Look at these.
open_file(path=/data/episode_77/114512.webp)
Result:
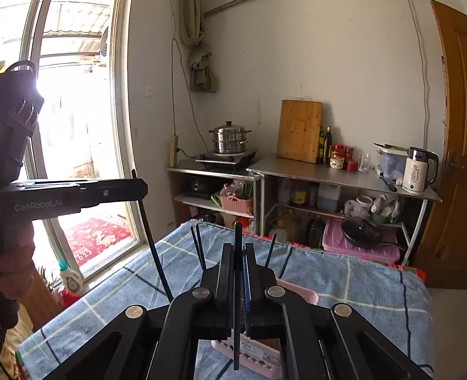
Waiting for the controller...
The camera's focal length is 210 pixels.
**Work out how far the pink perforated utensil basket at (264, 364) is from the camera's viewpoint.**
25 centimeters

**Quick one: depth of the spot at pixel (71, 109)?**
223 centimeters

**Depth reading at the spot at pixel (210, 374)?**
25 centimeters

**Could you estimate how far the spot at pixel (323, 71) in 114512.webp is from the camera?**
126 centimeters

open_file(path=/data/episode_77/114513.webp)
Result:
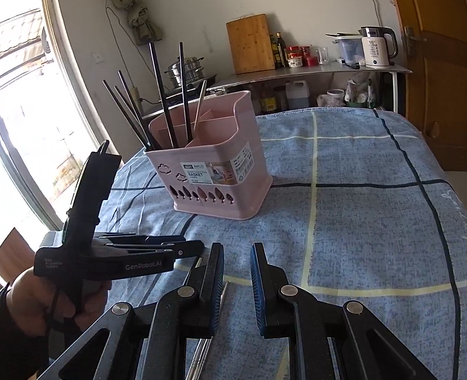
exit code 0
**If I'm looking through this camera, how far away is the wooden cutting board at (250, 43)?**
126 centimeters

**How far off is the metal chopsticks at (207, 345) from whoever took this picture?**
15 centimeters

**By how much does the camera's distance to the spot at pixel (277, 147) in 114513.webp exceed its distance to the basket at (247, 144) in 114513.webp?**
15 centimeters

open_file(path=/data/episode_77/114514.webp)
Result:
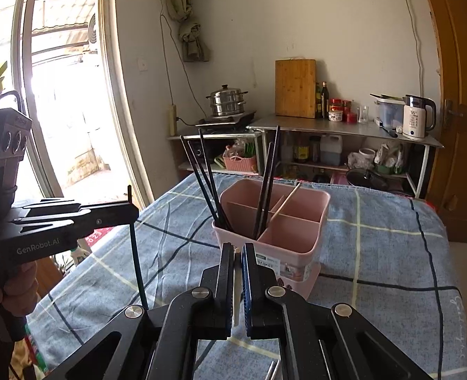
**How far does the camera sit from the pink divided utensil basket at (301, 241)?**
27 centimeters

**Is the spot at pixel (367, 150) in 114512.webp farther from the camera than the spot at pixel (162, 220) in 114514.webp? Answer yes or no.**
Yes

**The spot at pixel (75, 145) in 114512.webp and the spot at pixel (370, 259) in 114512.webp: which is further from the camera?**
The spot at pixel (75, 145) in 114512.webp

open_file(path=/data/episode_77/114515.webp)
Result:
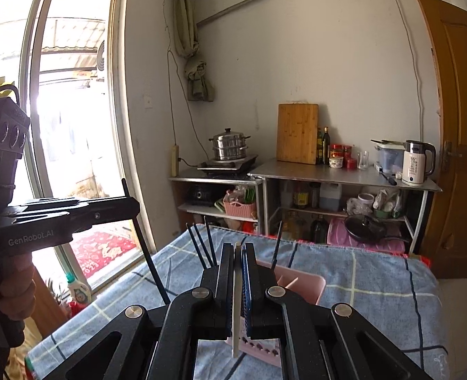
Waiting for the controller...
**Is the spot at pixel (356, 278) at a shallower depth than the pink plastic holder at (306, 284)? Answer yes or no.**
No

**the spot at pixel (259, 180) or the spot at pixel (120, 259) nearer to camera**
The spot at pixel (259, 180)

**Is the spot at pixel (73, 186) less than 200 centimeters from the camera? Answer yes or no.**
No

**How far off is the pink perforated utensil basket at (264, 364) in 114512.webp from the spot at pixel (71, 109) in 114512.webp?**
339 centimeters

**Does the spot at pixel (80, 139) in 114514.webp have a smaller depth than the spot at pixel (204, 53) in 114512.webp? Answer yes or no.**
No

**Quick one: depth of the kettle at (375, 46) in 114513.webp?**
71 centimeters

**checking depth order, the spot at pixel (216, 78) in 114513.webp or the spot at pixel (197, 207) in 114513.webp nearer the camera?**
The spot at pixel (197, 207) in 114513.webp

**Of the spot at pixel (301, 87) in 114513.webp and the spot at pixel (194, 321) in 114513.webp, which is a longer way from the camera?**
The spot at pixel (301, 87) in 114513.webp

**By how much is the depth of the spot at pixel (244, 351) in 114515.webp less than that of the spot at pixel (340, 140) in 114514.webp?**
102 centimeters

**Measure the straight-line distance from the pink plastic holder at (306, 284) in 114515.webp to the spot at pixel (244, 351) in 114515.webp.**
16 centimeters

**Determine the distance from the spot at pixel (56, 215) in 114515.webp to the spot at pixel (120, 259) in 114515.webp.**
169 centimeters

